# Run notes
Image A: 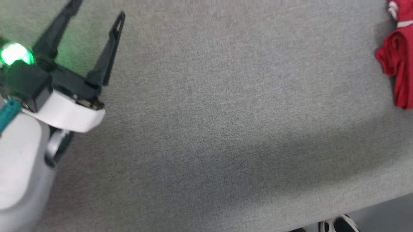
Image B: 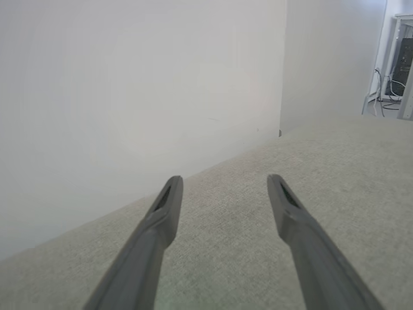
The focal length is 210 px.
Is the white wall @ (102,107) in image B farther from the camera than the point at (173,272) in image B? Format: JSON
{"estimate": true}
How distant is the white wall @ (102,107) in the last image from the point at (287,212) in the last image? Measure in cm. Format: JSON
{"estimate_cm": 32.2}
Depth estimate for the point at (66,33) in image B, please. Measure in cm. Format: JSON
{"estimate_cm": 26.4}
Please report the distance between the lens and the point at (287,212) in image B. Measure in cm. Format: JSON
{"estimate_cm": 7.8}
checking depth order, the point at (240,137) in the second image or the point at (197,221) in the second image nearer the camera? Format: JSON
{"estimate": "point at (197,221) in the second image"}
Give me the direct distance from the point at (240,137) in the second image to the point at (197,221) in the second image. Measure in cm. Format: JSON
{"estimate_cm": 35.0}
